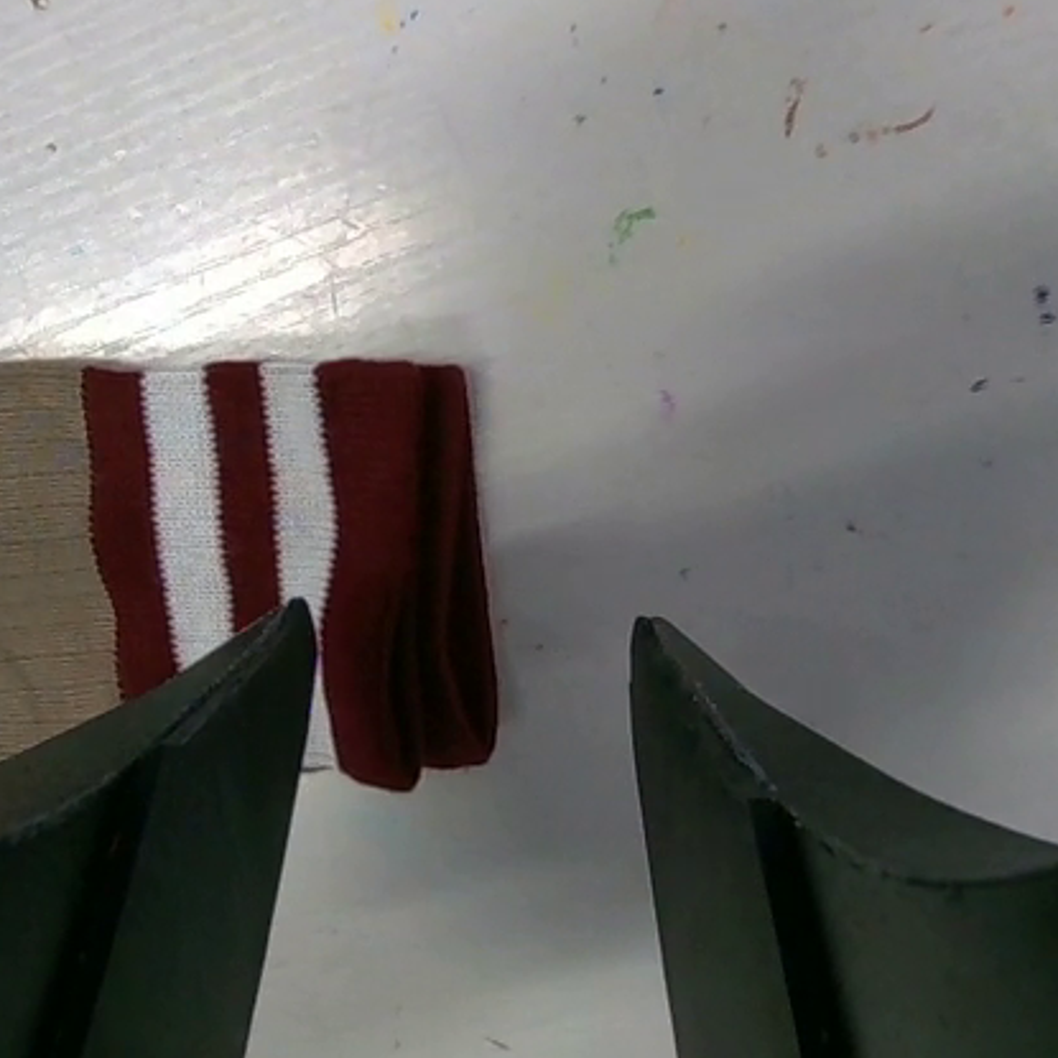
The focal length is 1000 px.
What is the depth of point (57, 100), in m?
0.17
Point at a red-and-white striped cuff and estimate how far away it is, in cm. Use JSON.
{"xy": [253, 485], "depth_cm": 17.5}
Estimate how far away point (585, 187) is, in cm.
16.3
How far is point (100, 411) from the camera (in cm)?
17.4
